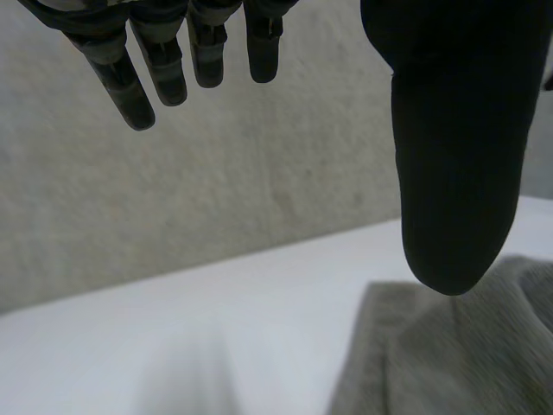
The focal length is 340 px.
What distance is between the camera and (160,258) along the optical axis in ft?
2.264

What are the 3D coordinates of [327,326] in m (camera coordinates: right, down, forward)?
(0.063, 0.148, 0.432)

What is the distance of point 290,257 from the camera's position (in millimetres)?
690

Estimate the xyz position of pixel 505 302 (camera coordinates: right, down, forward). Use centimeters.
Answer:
(18.4, 7.4, 27.0)

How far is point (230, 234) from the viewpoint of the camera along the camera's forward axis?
2.371 feet

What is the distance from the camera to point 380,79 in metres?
0.751

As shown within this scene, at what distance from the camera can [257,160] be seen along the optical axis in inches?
27.91

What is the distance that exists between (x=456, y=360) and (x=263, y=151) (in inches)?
20.55

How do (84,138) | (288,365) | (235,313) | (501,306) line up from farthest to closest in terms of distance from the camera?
(84,138) > (235,313) > (288,365) > (501,306)

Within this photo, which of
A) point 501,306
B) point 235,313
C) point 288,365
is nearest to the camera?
point 501,306

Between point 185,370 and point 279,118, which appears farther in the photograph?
point 279,118

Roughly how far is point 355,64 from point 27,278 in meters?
0.782

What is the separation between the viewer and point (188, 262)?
2.324ft

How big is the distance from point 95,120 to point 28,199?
0.186 metres

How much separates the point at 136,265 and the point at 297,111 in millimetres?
458

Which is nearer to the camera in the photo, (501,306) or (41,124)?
(501,306)

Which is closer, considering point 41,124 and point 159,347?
point 159,347

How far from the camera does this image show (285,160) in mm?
727

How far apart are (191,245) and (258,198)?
0.564ft

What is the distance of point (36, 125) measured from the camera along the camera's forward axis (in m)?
0.587

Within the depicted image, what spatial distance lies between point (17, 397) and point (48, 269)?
0.298 m

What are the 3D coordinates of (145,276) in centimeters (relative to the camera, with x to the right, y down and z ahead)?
(-26.8, 13.4, 68.9)

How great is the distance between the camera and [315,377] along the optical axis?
1.135 feet
